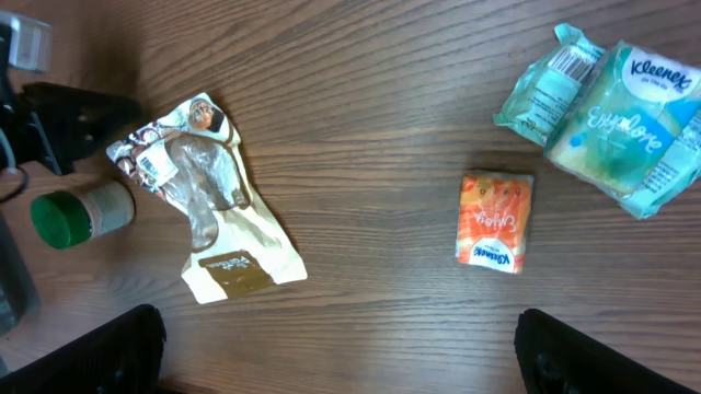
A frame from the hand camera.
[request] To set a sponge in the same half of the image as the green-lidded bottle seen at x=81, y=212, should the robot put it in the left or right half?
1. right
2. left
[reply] 2
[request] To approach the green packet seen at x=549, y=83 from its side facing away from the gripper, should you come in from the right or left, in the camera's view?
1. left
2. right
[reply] 2
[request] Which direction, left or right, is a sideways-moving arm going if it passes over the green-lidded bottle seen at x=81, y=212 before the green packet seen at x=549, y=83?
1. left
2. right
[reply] 2
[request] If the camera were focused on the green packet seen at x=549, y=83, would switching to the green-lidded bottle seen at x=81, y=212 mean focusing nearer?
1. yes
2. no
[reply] 2
